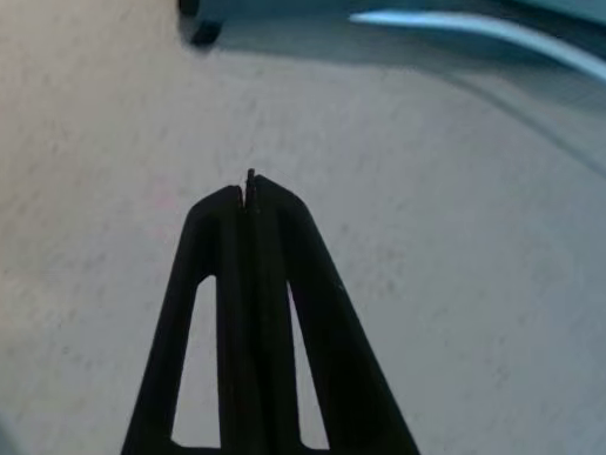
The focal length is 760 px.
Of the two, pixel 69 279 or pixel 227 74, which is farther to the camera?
pixel 227 74

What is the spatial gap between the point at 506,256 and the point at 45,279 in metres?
0.231

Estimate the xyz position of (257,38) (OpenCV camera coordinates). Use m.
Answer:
(-0.026, -0.104, 0.420)

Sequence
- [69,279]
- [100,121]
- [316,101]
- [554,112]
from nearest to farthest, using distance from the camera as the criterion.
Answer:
1. [69,279]
2. [100,121]
3. [316,101]
4. [554,112]

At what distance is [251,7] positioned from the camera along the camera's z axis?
0.396 m

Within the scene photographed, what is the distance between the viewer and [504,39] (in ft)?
1.550

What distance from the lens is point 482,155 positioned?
1.428ft

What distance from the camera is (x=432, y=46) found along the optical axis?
466mm

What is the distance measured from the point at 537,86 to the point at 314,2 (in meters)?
0.154

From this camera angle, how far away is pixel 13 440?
0.274 m

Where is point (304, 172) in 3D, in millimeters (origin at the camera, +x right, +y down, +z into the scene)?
(0, -28, 385)

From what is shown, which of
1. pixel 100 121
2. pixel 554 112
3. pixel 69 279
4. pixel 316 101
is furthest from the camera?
pixel 554 112

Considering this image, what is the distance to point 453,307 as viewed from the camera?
0.375 metres

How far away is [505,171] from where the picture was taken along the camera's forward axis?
43.5 cm

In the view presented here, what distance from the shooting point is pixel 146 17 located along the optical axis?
1.311 feet

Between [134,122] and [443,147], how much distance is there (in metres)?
0.169

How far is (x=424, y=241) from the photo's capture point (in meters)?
0.390

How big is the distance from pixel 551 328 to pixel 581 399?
0.035 metres

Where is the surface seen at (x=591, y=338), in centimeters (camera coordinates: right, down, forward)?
(13.9, 5.4, 39.6)

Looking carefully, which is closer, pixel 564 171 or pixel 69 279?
pixel 69 279

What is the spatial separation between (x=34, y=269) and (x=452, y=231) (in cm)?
20.9

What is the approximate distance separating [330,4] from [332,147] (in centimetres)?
7.9

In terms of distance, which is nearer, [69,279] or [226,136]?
[69,279]
